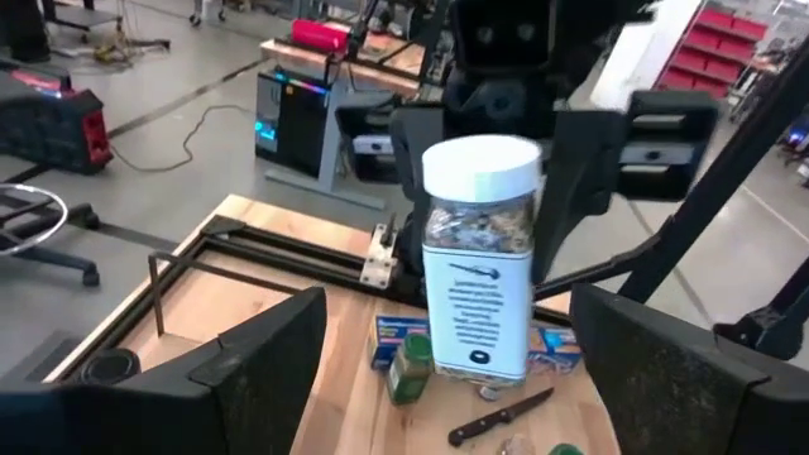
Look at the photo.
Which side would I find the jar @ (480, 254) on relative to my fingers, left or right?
right
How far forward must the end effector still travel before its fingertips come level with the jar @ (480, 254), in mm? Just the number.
41
